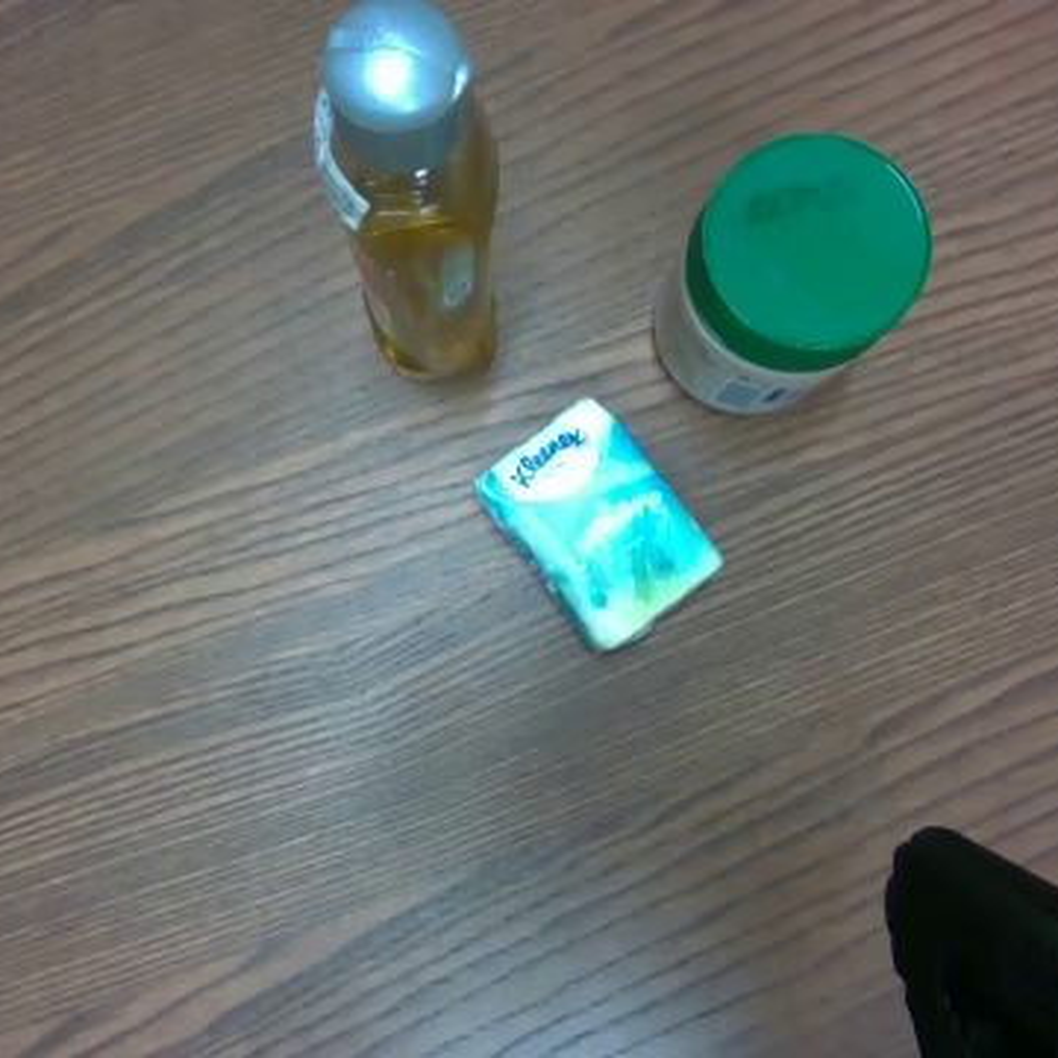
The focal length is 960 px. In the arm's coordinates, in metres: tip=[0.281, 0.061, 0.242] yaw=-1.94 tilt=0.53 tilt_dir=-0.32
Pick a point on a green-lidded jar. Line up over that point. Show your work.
Green-lidded jar: at (800, 277)
Spot straight below the gripper: (459, 696)
Offset right in the picture ~ 0.097 m
Offset up in the picture ~ 0.124 m
Picture right, in the arm's axes = (cos(yaw), sin(yaw)) = (cos(-1.94), sin(-1.94)) = (-0.361, -0.933)
Picture up, in the arm's axes = (-sin(yaw), cos(yaw)) = (0.933, -0.361)
Move = offset right * picture right + offset up * picture up = 0.097 * (-0.361, -0.933) + 0.124 * (0.933, -0.361) = (0.081, -0.135) m
Target = tip + move = (0.281, 0.061) + (0.081, -0.135) = (0.362, -0.074) m
Distance to move = sqrt(0.081**2 + (-0.135)**2) = 0.157 m
Lined up to begin with (within 0.02 m)? 0.157 >= 0.02, so no
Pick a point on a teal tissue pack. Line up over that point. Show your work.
Teal tissue pack: at (583, 504)
Spot straight below the gripper: (459, 696)
Offset right in the picture ~ 0.042 m
Offset up in the picture ~ 0.067 m
Picture right, in the arm's axes = (cos(yaw), sin(yaw)) = (cos(-1.94), sin(-1.94)) = (-0.361, -0.933)
Picture up, in the arm's axes = (-sin(yaw), cos(yaw)) = (0.933, -0.361)
Move = offset right * picture right + offset up * picture up = 0.042 * (-0.361, -0.933) + 0.067 * (0.933, -0.361) = (0.047, -0.063) m
Target = tip + move = (0.281, 0.061) + (0.047, -0.063) = (0.328, -0.002) m
Distance to move = sqrt(0.047**2 + (-0.063)**2) = 0.079 m
Lined up to begin with (within 0.02 m)? 0.079 >= 0.02, so no
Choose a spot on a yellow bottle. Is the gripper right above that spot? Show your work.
Yellow bottle: at (401, 127)
Spot straight below the gripper: (459, 696)
Offset right in the picture ~ -0.012 m
Offset up in the picture ~ 0.131 m
Picture right, in the arm's axes = (cos(yaw), sin(yaw)) = (cos(-1.94), sin(-1.94)) = (-0.361, -0.933)
Picture up, in the arm's axes = (-sin(yaw), cos(yaw)) = (0.933, -0.361)
Move = offset right * picture right + offset up * picture up = -0.012 * (-0.361, -0.933) + 0.131 * (0.933, -0.361) = (0.127, -0.036) m
Target = tip + move = (0.281, 0.061) + (0.127, -0.036) = (0.408, 0.025) m
Distance to move = sqrt(0.127**2 + (-0.036)**2) = 0.132 m
Lined up (within 0.02 m)? 0.132 >= 0.02, so no
